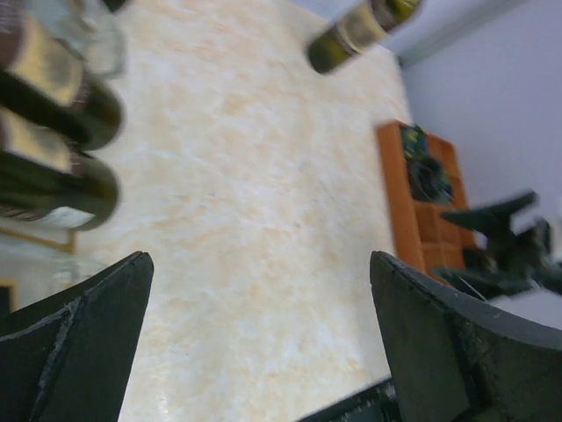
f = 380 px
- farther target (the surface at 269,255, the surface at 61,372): the surface at 269,255
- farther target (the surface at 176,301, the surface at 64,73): the surface at 176,301
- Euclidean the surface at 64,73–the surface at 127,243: 18.8 cm
